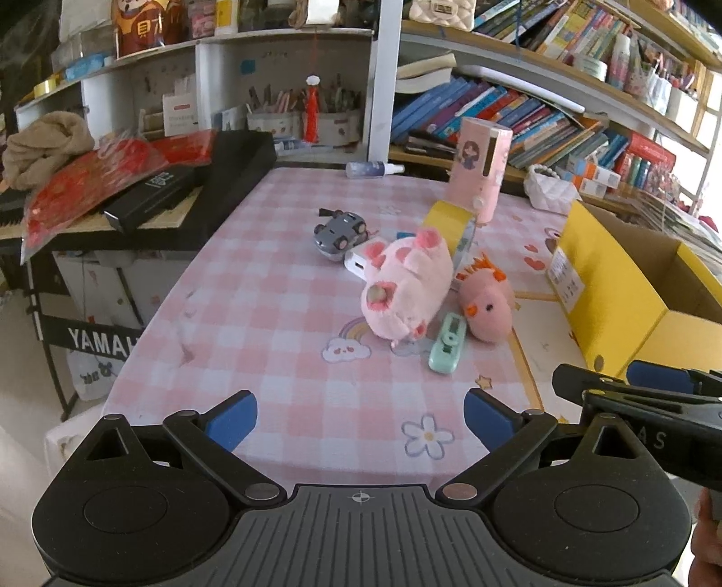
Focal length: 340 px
Input: Sweeping your gaze up the frame from its lower edge, which would you notice first, the spray bottle near x=372, y=169 or the pink plush pig?
Output: the pink plush pig
Input: Swiping on a touchscreen showing this image from the pink plush chick straight over to the spray bottle near x=372, y=169, would the swipe go left or right?
Output: left
Input: If a radar at the camera scanned the scene, which of the pink cylinder near x=480, y=166 or the pink plush pig would give the shorter echo delay?
Output: the pink plush pig
Input: From the camera's view, which of right or left makes the statement 'the grey toy car lies to the ___ of the pink cylinder near x=480, y=166' true?
Output: left
Input: If the arms must not cross, with one working from the image's left and the other from its right, which object goes to the right arm, the pink cylinder near x=480, y=166 or the grey toy car?
Output: the pink cylinder
